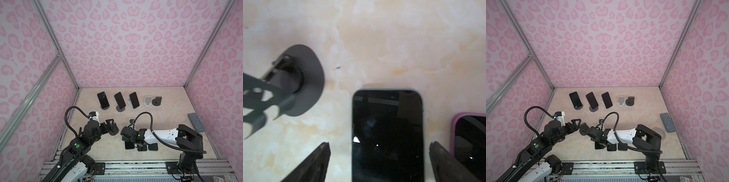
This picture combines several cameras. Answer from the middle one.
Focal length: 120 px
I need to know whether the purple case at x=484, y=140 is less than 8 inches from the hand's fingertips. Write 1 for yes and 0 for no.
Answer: 1
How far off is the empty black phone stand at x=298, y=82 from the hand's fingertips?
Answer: 12.1 centimetres.
